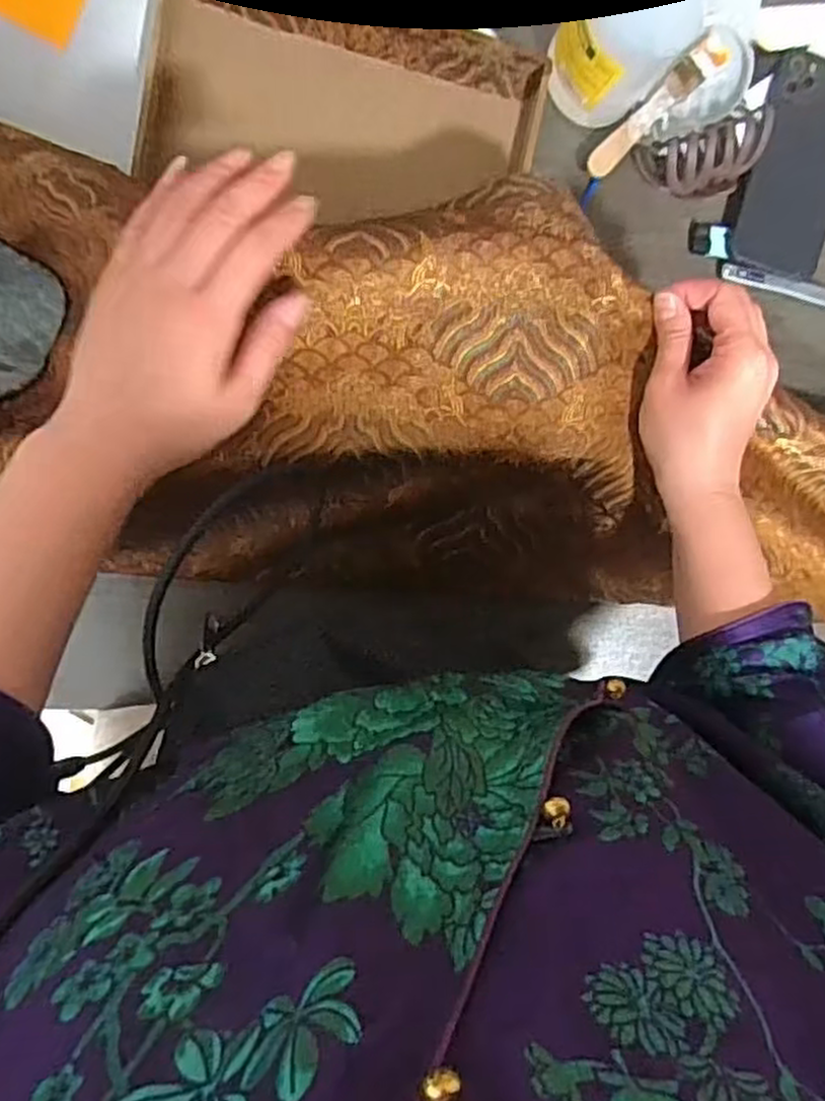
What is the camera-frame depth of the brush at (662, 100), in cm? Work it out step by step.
Edge pixels: (586, 171), (723, 42)
Actual span across the view: about 14.5 cm
Span in pixels = sqrt((723 - 586)^2 + (171 - 42)^2) = 188 px
Focal length: about 760 px
Distance = focal length * actual span / span in pixels = 760 * 14.5 / 188 = 58.6 cm
